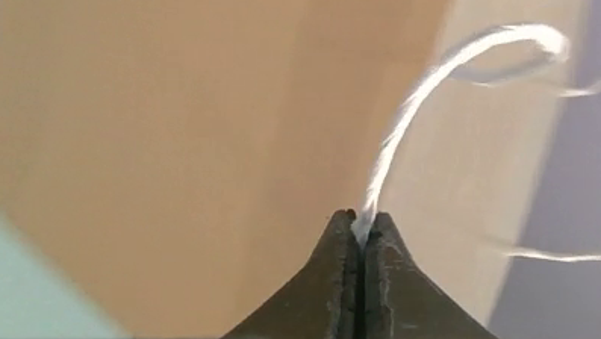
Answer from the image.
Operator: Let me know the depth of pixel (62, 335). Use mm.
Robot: 569mm or so.
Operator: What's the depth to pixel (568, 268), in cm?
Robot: Pixel (568, 268) sits about 85.3cm away.
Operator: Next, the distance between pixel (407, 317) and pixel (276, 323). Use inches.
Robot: roughly 0.7in
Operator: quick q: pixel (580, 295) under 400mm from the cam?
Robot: no
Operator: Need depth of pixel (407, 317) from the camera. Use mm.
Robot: Close to 84mm.
